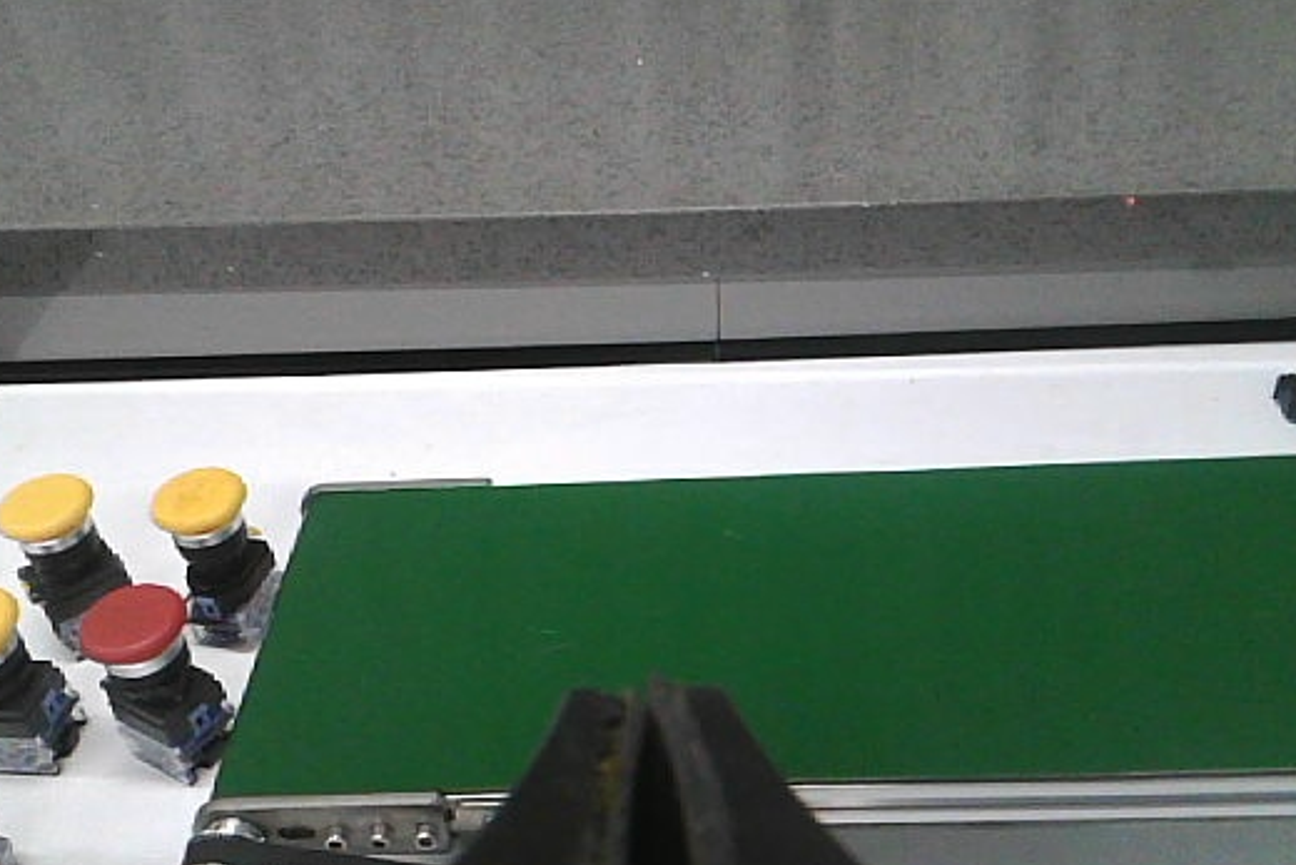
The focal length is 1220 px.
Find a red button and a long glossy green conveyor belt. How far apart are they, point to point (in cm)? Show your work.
Red button: at (133, 624), depth ≈ 44.6 cm
Long glossy green conveyor belt: at (1157, 616), depth ≈ 42.9 cm
Offset in the image plane ≈ 36.5 cm
Depth offset = 44.6 - 42.9 = 1.7 cm
Total distance = √(offset in the image plane² + depth offset²) = √(36.5² + 1.7²) = 36.5 cm
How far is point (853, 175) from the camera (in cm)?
63.2
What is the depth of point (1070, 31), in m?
0.761
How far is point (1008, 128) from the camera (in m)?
0.662
